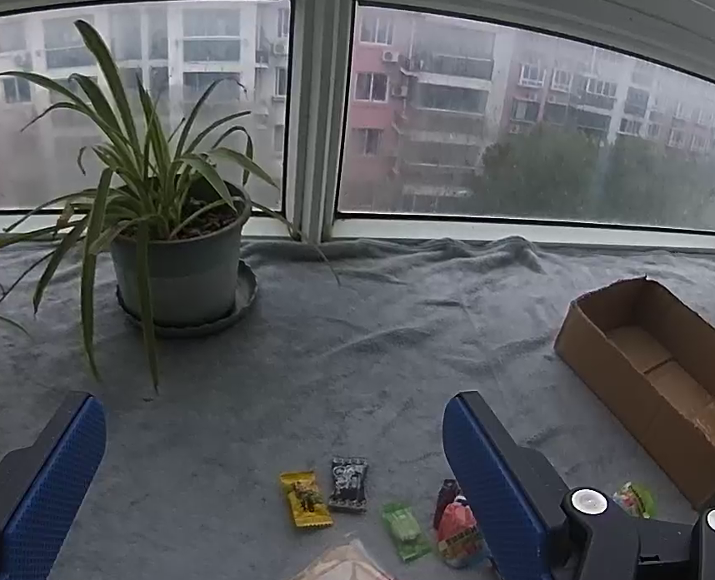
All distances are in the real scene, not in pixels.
Q: How far is the point at x=117, y=518 from the point at x=277, y=280?
A: 33.3 centimeters
Q: Is the point at x=508, y=305 less than 100 centimeters away from where the picture was taken? True or false?
A: true
Q: What's the distance from my viewpoint to the point at x=138, y=29?
A: 49.7 centimeters
Q: Can you tell if the point at x=277, y=280 is more than 92 centimeters away from the camera? True or false?
A: false
Q: Now determine: the point at x=382, y=30 or the point at x=117, y=518, which is farther from the camera?
A: the point at x=382, y=30
